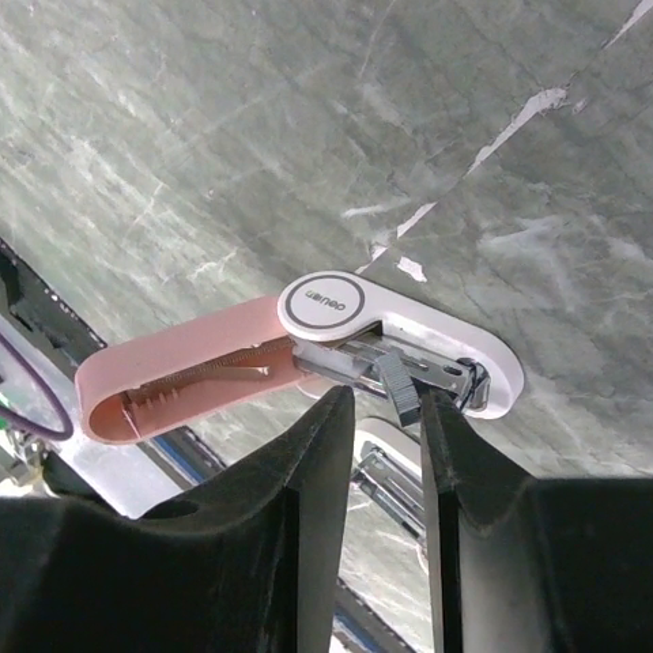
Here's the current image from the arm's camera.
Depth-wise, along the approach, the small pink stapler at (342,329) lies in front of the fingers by 0.7 inches.
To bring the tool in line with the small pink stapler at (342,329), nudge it left.
